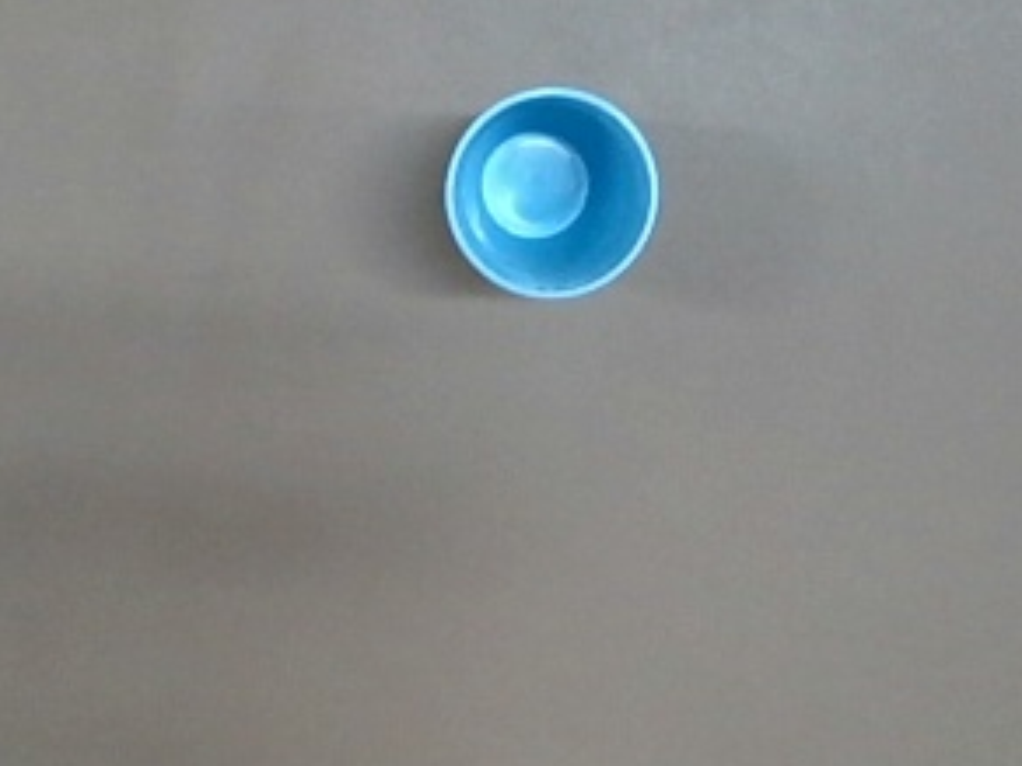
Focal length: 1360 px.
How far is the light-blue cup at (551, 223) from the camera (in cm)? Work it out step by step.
Physical size ≈ 8.7 cm
Edge pixels: (551, 89), (551, 299)
Size in pixels = 299 - 89 = 210 px
Distance from the camera = focal length * physical size / size in pixels = 1360 * 8.7 / 210 = 56.3 cm
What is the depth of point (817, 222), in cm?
60.9
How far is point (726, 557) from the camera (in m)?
0.635
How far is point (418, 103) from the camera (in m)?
0.603
